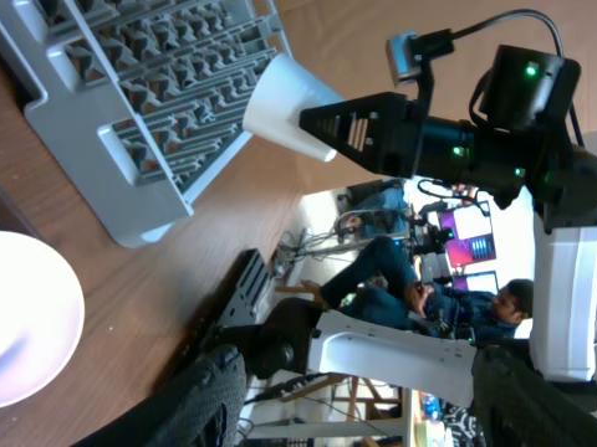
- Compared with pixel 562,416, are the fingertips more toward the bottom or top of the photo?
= top
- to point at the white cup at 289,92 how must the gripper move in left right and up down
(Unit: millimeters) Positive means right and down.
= (-57, -23)
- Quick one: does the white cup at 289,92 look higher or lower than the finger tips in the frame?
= higher
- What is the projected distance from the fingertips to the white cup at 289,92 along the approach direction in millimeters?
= 281
